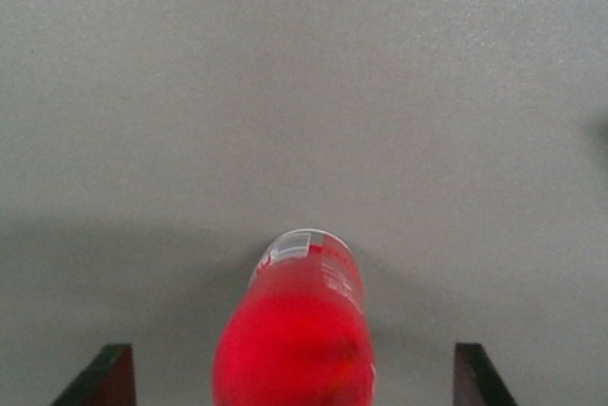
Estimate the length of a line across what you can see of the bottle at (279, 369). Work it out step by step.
Physical size ~ 4.9 cm
Endpoints: (212, 364), (374, 376)
Size in pixels = sqrt((374 - 212)**2 + (376 - 364)**2) = 162 px
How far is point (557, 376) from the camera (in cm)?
28.8
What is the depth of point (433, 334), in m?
0.286
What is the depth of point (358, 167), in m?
0.278
